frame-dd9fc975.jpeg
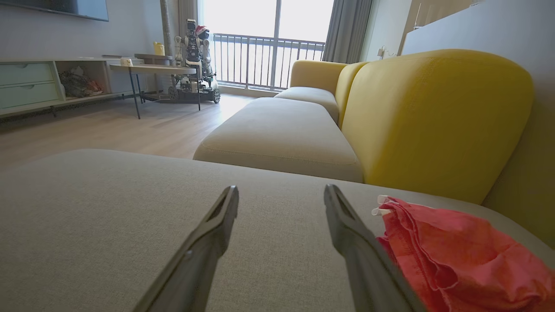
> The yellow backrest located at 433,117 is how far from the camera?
about 50.0 centimetres
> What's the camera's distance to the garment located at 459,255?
about 23.0 centimetres
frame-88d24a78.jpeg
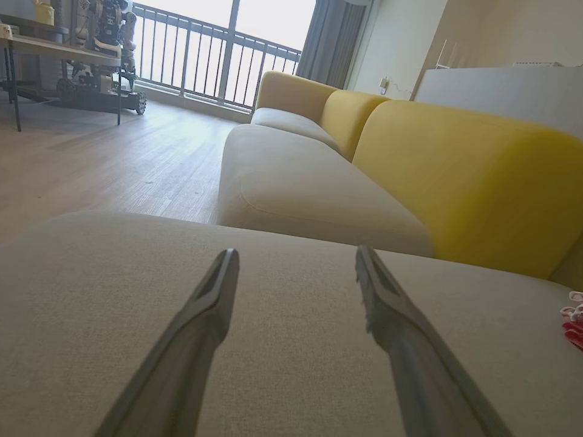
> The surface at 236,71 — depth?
about 320.2 centimetres
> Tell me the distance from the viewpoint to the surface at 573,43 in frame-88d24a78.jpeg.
about 107.1 centimetres
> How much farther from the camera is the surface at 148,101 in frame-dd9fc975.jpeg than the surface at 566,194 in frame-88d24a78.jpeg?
192.3 centimetres
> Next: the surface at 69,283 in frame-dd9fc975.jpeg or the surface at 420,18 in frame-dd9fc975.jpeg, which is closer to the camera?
the surface at 69,283 in frame-dd9fc975.jpeg
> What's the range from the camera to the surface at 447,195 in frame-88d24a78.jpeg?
about 83.0 centimetres
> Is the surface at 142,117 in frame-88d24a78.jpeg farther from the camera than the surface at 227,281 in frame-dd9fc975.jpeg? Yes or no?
yes
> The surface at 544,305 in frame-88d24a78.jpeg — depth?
about 48.0 centimetres
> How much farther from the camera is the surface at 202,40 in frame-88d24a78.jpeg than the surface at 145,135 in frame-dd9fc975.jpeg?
145.5 centimetres
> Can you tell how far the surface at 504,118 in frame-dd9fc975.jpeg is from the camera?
about 44.4 centimetres
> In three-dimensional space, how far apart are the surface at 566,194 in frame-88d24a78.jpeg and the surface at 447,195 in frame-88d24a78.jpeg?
about 26.1 centimetres
